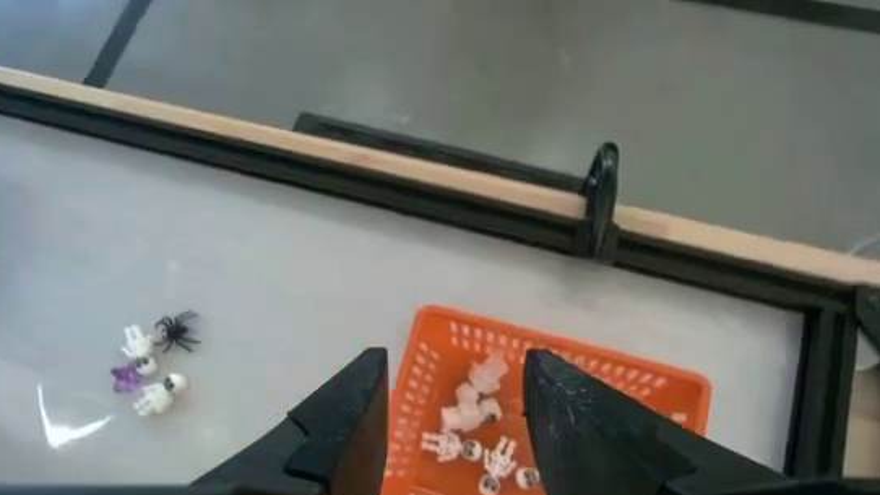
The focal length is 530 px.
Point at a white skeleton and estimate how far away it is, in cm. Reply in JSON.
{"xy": [153, 403], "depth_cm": 33.8}
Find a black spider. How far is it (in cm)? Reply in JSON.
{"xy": [174, 327], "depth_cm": 35.6}
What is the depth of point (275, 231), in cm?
37.0
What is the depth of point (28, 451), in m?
0.348
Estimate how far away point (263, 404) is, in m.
0.338
